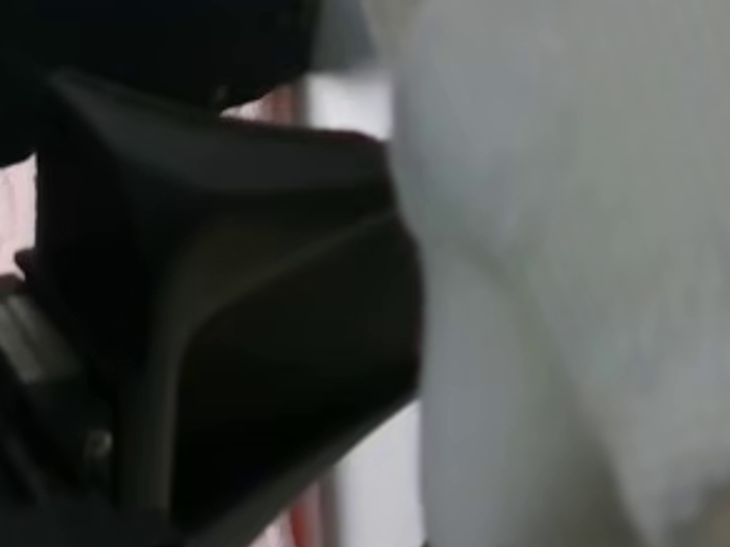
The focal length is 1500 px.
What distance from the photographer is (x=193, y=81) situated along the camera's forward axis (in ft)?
0.722

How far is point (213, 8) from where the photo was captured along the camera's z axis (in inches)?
8.58

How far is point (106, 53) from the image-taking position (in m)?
0.212

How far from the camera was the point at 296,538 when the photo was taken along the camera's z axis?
0.867 ft

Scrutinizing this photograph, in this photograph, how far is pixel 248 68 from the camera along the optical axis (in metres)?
0.225
